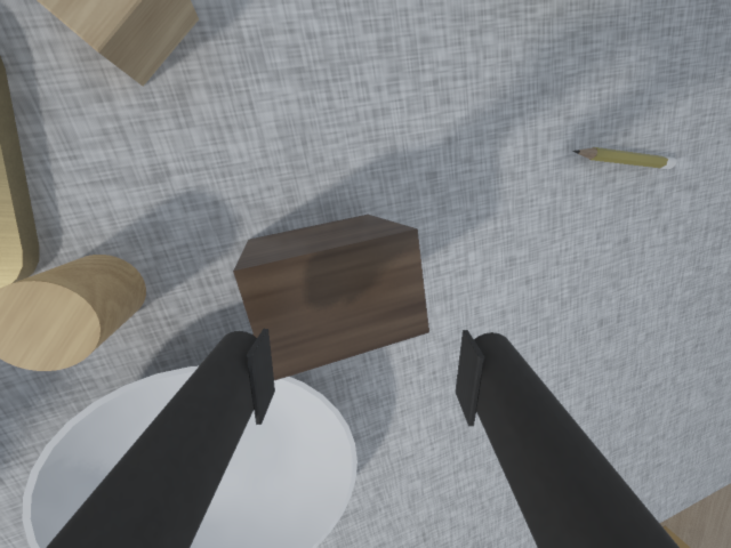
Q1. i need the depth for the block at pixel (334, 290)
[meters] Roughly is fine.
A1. 0.12 m

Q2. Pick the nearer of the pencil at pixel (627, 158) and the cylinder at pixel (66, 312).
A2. the cylinder

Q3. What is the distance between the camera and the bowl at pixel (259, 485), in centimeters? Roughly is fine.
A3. 21 cm

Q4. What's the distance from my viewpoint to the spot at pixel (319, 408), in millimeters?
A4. 188 mm

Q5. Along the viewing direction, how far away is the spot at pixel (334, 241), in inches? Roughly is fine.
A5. 5 in

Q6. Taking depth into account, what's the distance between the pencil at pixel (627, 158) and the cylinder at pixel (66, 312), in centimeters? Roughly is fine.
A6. 33 cm

